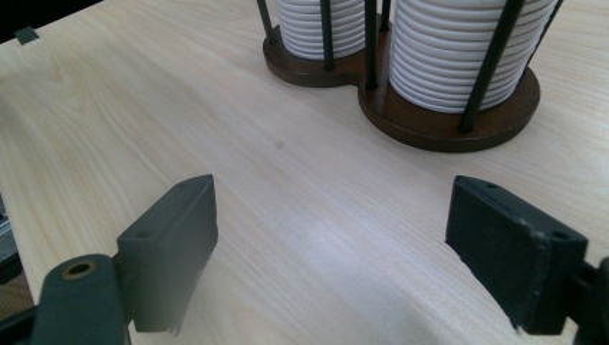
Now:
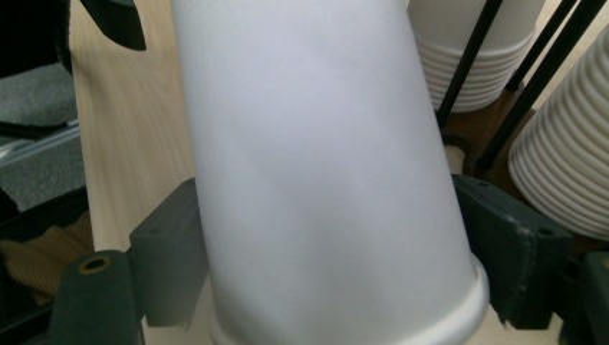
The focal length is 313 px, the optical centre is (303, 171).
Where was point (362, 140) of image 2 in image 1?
out of view
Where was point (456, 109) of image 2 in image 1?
[340, 54]
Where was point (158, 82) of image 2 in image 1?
[71, 107]
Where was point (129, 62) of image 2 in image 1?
[39, 98]
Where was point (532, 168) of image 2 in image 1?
[401, 71]
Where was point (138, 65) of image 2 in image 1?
[49, 98]
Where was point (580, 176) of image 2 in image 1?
[428, 57]
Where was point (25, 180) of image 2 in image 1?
out of view
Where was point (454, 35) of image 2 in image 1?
out of view
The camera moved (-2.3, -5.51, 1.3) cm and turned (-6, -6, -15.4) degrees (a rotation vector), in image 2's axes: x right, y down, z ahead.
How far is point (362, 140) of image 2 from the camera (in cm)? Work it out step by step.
Match in image 1: out of view, so can't triangulate
Depth by eye: about 5.5 cm
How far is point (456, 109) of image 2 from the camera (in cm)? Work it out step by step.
Match in image 1: (340, 54)
Lens distortion: small
With the camera's turn undone = (340, 54) rotated by (6, 6, 15.4) degrees = (413, 32)
Parallax in y = 32 - 109 = -77 px
Pixels from centre = 32 - 171 = -139 px
Depth = (focal length * move down - pixels from centre * move ahead) / parallax = (313 * (-5.51) - (-139) * 1.3) / (-77) = (-1724.63 - (-180.7)) / (-77) = -1543.93 / (-77) = 20.1 cm
